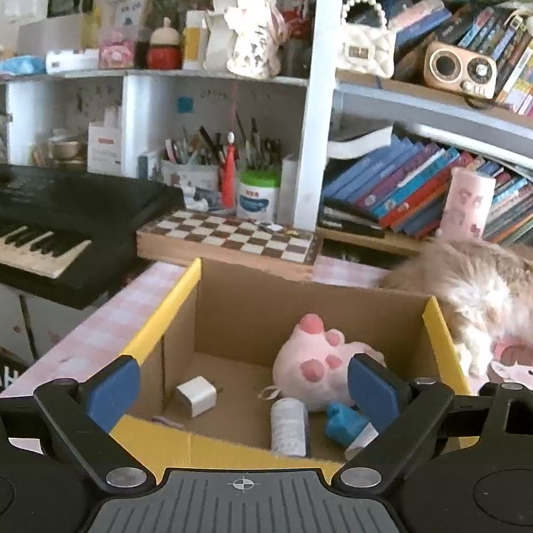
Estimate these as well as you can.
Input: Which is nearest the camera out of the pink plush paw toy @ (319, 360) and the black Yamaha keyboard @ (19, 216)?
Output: The pink plush paw toy, I think.
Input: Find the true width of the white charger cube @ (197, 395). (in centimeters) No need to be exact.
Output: I'd say 3 cm.
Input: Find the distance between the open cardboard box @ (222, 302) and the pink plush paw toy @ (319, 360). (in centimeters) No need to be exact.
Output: Close to 12 cm.
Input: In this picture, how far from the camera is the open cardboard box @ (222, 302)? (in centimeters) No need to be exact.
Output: About 40 cm from the camera.
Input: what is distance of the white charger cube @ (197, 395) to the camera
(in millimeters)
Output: It's roughly 336 mm from the lens.
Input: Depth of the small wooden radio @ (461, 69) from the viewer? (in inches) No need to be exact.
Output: 21 in or so.
